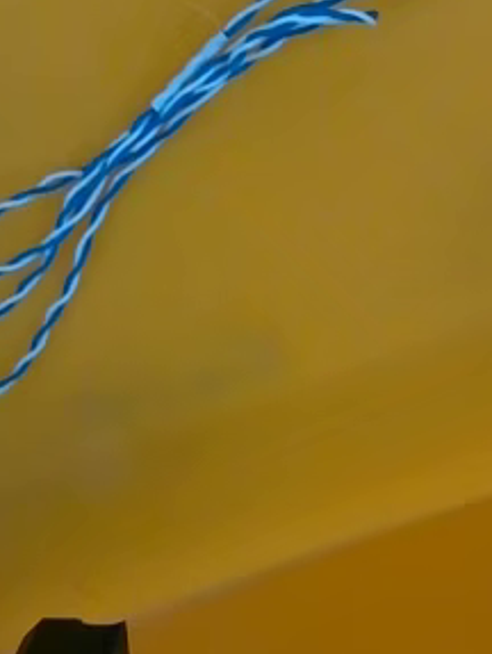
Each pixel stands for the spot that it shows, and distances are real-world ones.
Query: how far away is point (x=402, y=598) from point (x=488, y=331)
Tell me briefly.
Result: Straight line: 71mm.
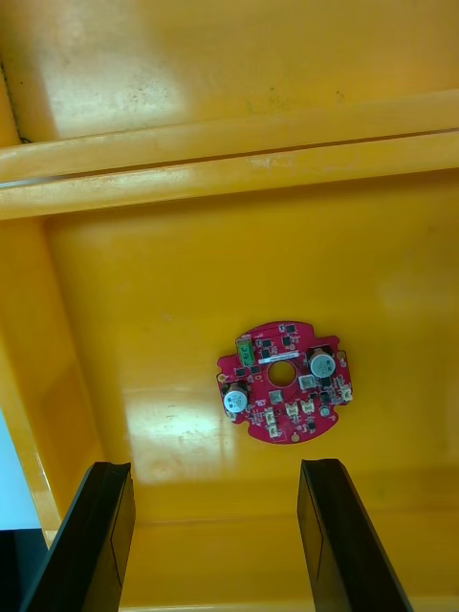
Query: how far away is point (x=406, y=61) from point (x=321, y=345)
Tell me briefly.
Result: Straight line: 176mm.
